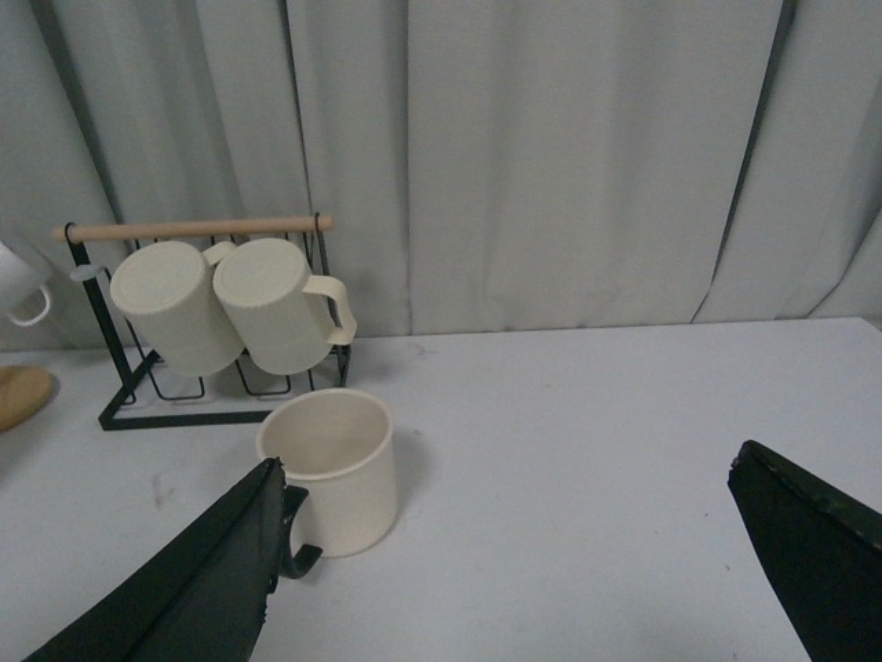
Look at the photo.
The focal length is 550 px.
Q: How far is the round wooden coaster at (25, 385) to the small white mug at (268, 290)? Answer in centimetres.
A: ~33.9 centimetres
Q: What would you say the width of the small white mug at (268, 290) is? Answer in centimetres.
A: ~8.5 centimetres
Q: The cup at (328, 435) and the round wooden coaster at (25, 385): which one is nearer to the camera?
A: the cup
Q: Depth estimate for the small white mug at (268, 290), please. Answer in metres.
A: ~0.422 metres
